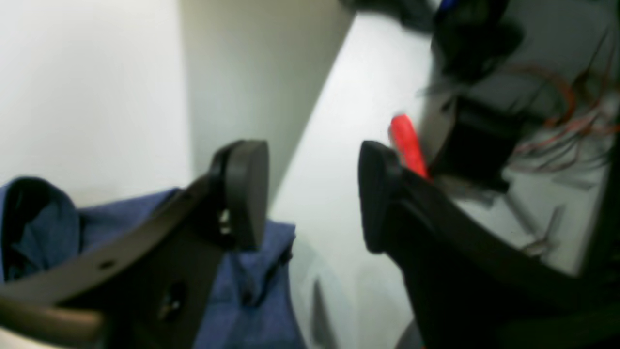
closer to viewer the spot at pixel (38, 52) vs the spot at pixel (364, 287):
spot at pixel (364, 287)
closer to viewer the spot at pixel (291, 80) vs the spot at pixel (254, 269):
spot at pixel (254, 269)
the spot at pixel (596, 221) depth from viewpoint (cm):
24.1
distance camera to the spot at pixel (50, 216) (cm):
22.6
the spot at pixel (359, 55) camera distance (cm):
28.7
